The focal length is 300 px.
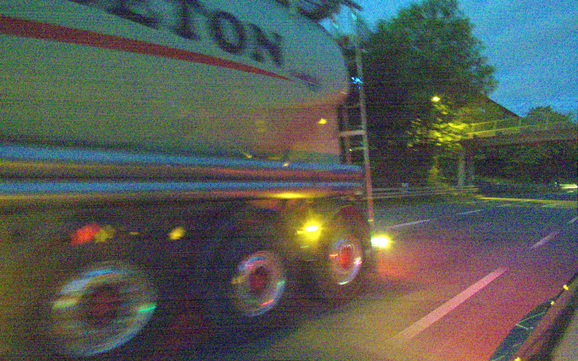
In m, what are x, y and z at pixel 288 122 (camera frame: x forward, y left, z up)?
(3.21, -0.04, 0.57)

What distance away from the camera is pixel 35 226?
7.20 ft

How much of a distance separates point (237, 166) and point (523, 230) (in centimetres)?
971

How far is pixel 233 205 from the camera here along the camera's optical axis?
325 centimetres

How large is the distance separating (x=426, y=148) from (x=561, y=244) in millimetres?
18478

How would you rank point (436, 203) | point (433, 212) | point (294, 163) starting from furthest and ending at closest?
point (436, 203) → point (433, 212) → point (294, 163)

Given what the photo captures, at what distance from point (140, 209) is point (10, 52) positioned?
1347 millimetres

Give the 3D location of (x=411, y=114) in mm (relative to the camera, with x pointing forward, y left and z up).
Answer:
(17413, -7353, 3495)

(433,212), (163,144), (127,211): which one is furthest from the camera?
(433,212)

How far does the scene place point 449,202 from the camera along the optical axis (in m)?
19.4

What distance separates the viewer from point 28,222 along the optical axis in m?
2.16

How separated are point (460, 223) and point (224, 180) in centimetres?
1025

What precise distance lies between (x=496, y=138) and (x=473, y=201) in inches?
414

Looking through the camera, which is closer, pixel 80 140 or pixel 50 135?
pixel 50 135

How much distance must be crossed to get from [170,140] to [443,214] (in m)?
13.0

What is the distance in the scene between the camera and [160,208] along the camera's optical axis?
108 inches

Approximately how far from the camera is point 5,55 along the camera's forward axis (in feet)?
5.57

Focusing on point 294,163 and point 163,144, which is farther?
point 294,163

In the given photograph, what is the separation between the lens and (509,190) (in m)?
34.2

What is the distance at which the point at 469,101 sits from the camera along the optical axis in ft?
81.9

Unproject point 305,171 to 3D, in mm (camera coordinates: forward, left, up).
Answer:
(3369, -224, 55)

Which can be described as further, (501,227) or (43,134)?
(501,227)

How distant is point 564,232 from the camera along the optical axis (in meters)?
8.35
